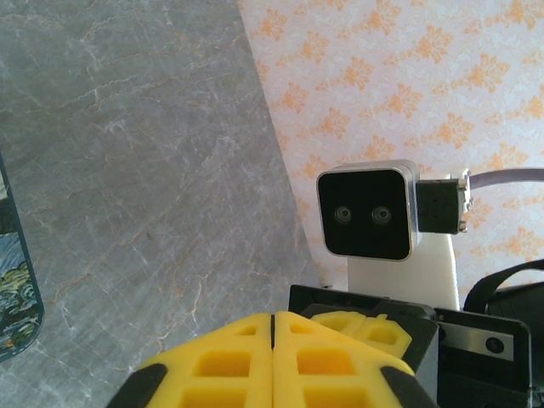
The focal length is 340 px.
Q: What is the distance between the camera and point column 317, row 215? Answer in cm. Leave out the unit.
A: 67.5
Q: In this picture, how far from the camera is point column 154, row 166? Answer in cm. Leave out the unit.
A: 32.6
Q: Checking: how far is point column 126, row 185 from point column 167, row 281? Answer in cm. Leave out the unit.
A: 9.6
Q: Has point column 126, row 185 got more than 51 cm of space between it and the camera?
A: No
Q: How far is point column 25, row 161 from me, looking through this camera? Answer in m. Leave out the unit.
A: 0.223
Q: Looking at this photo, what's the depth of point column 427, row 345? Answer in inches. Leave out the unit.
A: 4.3
